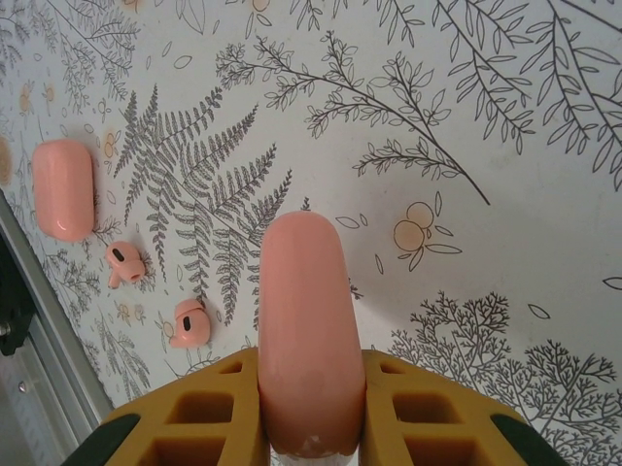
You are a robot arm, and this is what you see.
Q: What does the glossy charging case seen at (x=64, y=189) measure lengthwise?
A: 5.8cm
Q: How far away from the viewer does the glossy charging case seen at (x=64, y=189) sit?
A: 21.4cm
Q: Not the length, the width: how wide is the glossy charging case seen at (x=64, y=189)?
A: 3.6cm
